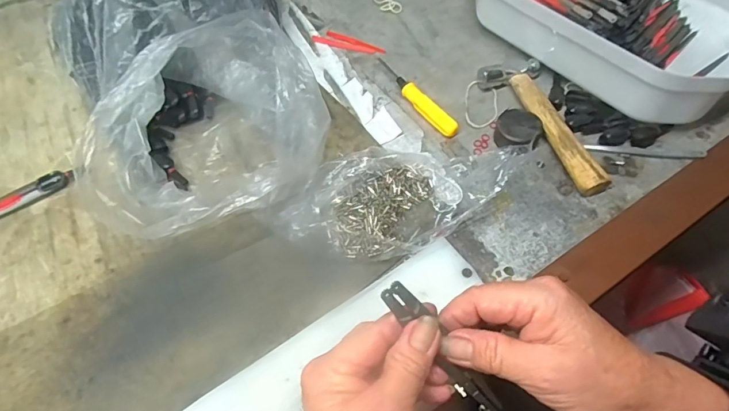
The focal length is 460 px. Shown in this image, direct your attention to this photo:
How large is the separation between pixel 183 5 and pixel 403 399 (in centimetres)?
41.0

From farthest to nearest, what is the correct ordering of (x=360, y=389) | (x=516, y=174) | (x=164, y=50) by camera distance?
(x=516, y=174)
(x=164, y=50)
(x=360, y=389)

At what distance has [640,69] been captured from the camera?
37.1 cm

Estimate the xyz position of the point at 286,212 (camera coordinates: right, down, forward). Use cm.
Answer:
(-6.1, 0.5, 35.7)

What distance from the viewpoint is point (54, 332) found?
0.339 meters

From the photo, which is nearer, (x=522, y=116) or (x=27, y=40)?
(x=522, y=116)

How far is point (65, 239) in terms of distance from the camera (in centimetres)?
37.7

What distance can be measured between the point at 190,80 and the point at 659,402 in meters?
0.436

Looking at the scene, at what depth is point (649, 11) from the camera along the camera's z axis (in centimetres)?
46.4

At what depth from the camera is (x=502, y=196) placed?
386 millimetres

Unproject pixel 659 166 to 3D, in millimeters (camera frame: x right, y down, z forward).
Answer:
(257, -34, 398)

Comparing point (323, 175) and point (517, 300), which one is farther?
point (323, 175)

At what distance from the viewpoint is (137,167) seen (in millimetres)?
353

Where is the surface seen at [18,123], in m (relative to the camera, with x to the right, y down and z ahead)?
(-0.339, -0.080, 0.448)

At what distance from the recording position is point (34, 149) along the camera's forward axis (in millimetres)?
433

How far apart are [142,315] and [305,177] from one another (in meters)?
0.163

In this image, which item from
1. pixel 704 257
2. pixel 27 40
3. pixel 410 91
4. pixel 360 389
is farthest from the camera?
pixel 704 257

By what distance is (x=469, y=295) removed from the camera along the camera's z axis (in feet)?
0.811

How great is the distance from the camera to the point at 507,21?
45.1cm

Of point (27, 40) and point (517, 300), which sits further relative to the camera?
point (27, 40)

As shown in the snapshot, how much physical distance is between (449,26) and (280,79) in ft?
0.746

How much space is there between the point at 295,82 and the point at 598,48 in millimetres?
259

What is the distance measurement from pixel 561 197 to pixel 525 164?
0.138 feet
